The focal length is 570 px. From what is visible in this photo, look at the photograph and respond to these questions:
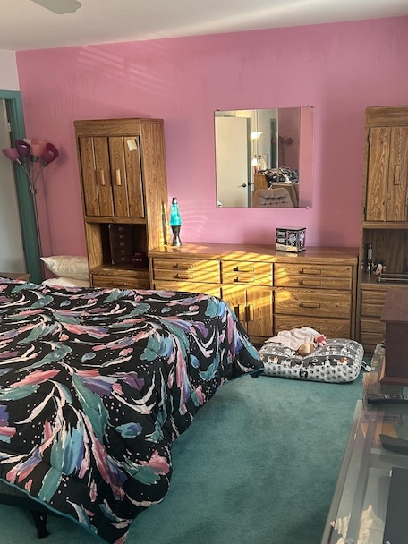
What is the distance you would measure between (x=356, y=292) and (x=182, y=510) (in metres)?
2.24

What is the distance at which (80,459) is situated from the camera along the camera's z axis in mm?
2252

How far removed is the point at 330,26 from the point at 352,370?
2.57 meters

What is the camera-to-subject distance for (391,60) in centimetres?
422

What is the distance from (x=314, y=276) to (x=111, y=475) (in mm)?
2437

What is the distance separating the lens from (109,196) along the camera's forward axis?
191 inches

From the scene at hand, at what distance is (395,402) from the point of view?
205 centimetres

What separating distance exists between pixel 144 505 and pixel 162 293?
1604 millimetres

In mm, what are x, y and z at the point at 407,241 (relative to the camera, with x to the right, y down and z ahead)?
(1555, -235, 4311)

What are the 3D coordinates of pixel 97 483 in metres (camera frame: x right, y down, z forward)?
(-0.43, 0.86, 2.28)

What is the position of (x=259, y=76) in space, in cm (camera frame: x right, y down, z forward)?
(44, -156, 460)

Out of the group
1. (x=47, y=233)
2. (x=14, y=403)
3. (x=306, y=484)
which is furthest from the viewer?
(x=47, y=233)

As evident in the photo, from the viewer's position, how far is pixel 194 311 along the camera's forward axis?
3356mm

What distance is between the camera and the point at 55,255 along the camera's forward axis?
224 inches

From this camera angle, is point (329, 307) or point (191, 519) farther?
point (329, 307)

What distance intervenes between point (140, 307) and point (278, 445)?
1.14m

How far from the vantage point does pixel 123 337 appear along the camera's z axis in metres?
2.95

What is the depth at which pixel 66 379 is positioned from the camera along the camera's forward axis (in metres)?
2.45

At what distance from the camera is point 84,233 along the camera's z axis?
5406 millimetres

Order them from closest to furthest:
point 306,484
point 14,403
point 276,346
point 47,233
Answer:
point 14,403, point 306,484, point 276,346, point 47,233

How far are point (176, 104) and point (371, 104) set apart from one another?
1.62m

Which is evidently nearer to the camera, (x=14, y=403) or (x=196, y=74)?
(x=14, y=403)

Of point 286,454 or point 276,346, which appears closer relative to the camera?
point 286,454
